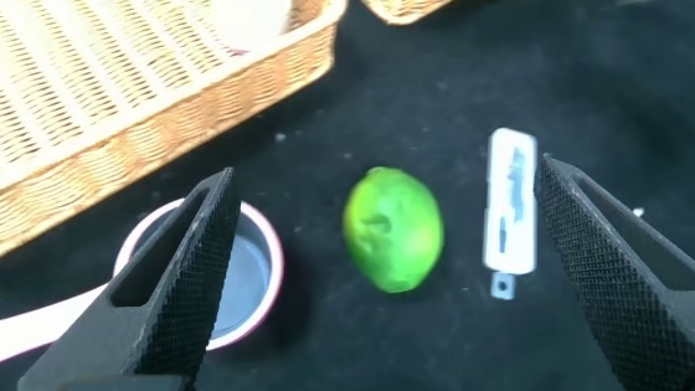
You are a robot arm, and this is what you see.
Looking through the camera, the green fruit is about 252 mm away.
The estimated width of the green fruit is 70 mm.
